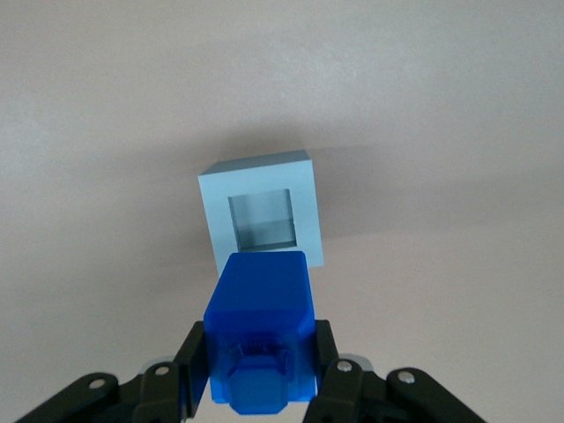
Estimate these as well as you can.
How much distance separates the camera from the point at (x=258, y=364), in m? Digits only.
0.129
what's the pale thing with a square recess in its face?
it looks like a boxy block with a square hollow in it.
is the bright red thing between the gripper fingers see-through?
it's blue, not red
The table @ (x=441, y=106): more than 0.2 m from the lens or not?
yes
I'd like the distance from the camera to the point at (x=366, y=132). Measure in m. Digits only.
0.337
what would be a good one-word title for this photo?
grasping
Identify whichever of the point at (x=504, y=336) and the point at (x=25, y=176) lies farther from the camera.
point at (x=504, y=336)
